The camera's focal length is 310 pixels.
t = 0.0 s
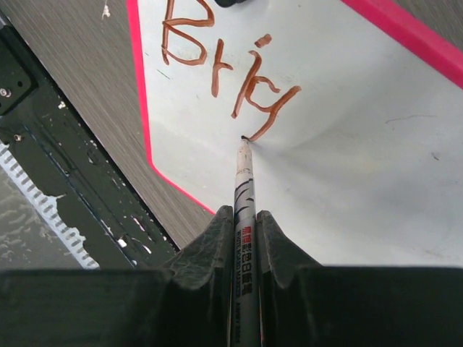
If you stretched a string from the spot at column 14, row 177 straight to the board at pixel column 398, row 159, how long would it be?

446 mm.

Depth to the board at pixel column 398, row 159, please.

123 mm.

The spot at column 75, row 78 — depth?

363 mm.

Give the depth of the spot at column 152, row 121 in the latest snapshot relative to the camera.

238 mm.

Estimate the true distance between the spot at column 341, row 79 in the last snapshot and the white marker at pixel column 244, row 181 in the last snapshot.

65 mm.

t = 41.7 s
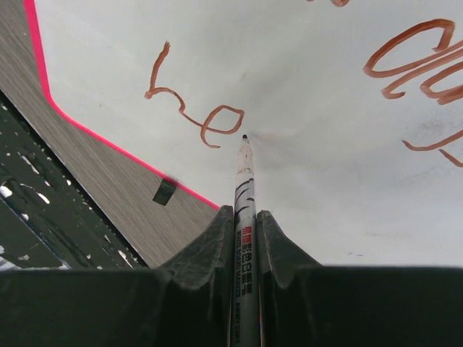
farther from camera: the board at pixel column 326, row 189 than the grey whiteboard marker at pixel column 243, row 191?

Yes.

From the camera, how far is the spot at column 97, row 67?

196 mm.

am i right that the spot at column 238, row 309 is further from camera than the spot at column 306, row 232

No.

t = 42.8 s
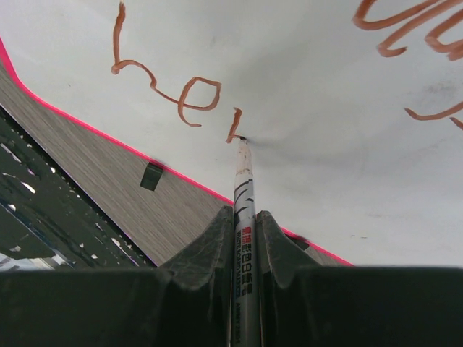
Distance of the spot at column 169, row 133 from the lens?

213 mm.

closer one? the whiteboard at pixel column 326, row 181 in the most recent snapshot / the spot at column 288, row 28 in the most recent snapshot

The spot at column 288, row 28 in the most recent snapshot.

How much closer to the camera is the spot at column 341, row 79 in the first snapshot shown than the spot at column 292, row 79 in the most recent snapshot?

21 mm.

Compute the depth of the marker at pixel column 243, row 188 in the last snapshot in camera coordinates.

151 mm.

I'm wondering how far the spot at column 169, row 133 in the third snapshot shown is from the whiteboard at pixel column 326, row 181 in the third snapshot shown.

107 mm.

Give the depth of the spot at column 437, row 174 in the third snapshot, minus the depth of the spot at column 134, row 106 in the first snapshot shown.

-214 mm.

